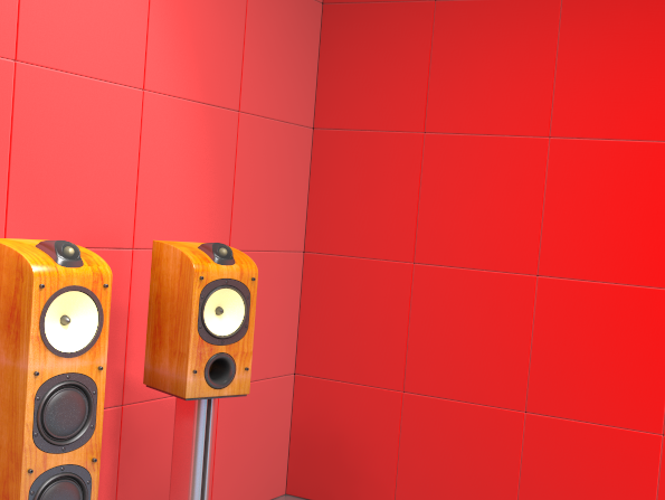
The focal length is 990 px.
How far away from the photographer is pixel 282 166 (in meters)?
3.86

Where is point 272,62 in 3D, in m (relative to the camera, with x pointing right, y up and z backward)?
(-0.22, 0.70, -3.75)

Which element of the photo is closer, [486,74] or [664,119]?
[664,119]

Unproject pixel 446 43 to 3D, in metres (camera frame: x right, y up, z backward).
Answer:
(0.43, 0.78, -3.73)

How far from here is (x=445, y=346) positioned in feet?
12.2

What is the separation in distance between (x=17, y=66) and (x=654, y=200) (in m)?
2.05

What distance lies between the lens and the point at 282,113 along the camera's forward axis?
3835 millimetres

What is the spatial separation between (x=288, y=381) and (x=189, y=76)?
1.33 meters

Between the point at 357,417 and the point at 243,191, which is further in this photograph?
the point at 357,417

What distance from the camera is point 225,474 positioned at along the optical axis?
3712 millimetres

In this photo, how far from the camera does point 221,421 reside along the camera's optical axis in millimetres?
3667

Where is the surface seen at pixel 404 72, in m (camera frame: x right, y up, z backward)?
(0.28, 0.68, -3.82)

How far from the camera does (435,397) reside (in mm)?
3743

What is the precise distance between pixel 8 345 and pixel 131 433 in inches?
42.6

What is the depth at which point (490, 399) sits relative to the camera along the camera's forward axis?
3.62m

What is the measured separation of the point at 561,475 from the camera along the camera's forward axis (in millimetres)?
3480

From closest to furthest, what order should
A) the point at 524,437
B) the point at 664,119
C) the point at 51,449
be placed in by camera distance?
1. the point at 51,449
2. the point at 664,119
3. the point at 524,437

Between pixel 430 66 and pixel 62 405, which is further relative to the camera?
pixel 430 66

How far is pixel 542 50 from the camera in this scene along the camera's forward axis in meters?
3.54

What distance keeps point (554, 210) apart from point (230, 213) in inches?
45.8

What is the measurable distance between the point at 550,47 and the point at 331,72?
0.91 metres

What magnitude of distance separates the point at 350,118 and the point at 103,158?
1196 mm

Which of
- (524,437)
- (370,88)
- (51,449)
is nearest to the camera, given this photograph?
(51,449)
